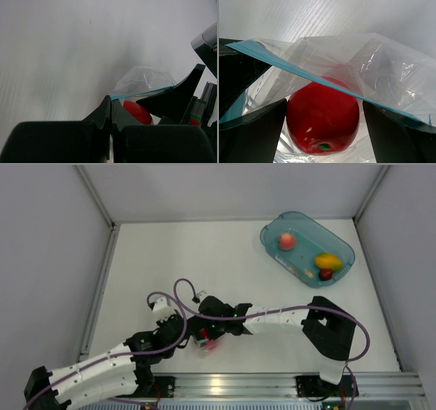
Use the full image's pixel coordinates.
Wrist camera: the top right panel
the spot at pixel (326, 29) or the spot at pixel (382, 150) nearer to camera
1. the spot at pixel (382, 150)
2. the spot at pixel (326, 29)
1
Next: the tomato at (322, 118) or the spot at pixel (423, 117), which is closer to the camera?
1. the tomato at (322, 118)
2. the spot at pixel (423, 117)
1
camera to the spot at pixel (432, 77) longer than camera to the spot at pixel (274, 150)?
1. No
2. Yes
2
